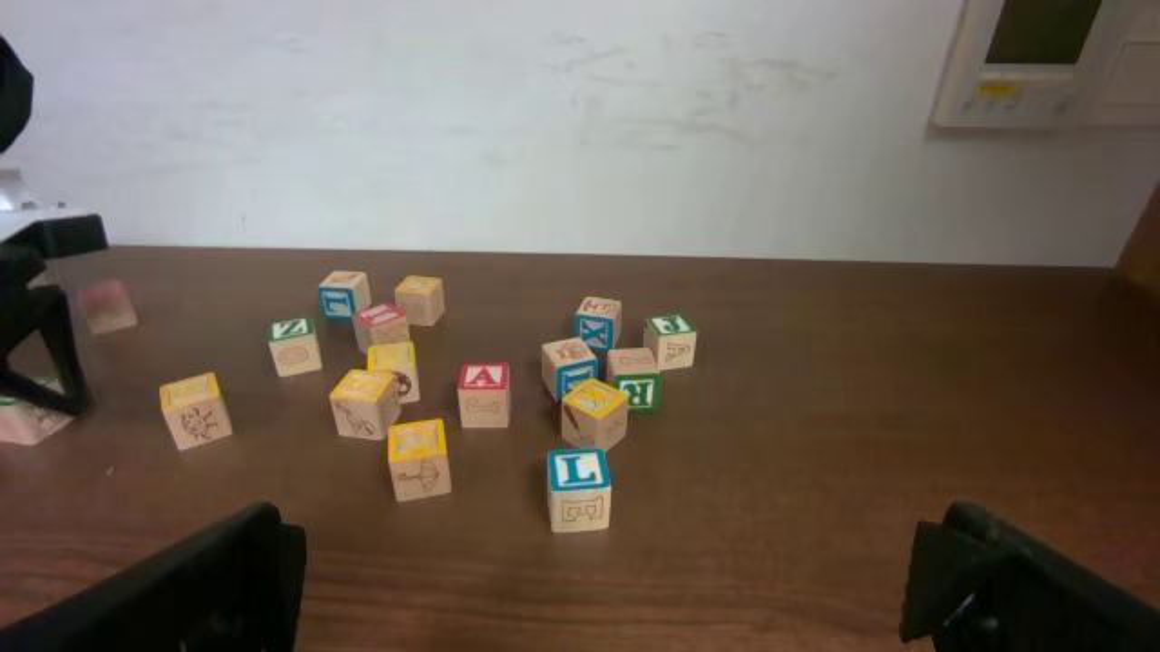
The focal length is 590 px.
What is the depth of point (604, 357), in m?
0.45
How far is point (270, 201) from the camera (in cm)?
61.5
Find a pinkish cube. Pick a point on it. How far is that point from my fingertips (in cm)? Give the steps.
Where the fingertips would meet: at (573, 539), depth ≈ 9.5 cm
Pinkish cube: at (106, 303), depth ≈ 47.4 cm
Forward = object depth - fingertip depth = 47.4 - 9.5 = 37.9 cm
Right of the fingertips ≈ -38.1 cm
Down from the fingertips ≈ -5.2 cm
Distance = √(forward² + right² + down²) = √(37.9² + (-38.1)² + (-5.2)²) = 54.0 cm
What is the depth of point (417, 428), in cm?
32.9
